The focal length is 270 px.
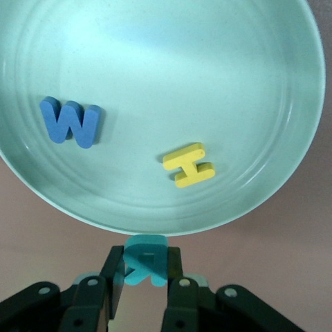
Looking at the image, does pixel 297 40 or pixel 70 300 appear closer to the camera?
pixel 70 300

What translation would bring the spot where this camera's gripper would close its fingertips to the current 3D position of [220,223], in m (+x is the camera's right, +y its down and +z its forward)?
(0.055, -0.020, 0.045)

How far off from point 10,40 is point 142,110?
0.084 meters

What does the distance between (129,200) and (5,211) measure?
0.127 meters

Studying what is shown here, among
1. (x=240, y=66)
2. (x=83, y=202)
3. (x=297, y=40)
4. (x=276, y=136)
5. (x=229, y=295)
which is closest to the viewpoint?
(x=229, y=295)

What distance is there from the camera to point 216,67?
0.528 feet

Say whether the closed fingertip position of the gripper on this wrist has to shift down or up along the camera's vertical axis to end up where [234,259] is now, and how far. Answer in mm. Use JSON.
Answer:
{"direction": "down", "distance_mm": 37}

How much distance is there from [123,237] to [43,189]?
104 mm

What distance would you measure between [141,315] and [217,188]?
0.890 ft

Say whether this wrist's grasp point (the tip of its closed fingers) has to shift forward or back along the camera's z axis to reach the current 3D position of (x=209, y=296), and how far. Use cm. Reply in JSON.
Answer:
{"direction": "back", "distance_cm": 4.9}

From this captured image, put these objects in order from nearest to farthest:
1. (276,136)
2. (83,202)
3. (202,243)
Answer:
(276,136) → (83,202) → (202,243)

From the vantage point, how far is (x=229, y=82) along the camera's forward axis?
16.6 cm

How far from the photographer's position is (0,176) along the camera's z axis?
0.224 metres

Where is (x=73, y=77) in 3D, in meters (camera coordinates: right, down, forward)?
(-0.058, -0.055, 0.166)

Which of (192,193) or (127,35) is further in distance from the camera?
(192,193)

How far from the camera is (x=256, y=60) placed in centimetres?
15.7

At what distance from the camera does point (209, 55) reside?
0.157m

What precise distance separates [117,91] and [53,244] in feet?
0.635

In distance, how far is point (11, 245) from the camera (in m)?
0.286

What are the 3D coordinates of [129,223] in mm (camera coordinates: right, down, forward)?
(-31, 47, 222)

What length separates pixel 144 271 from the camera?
14.8 cm

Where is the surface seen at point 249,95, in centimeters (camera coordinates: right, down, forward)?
(5.3, -4.4, 17.0)

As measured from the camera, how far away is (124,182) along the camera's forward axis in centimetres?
21.6

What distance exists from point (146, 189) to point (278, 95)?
0.119 m

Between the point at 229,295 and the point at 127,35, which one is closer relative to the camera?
the point at 229,295

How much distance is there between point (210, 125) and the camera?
185mm

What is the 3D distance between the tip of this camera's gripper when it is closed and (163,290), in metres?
0.192
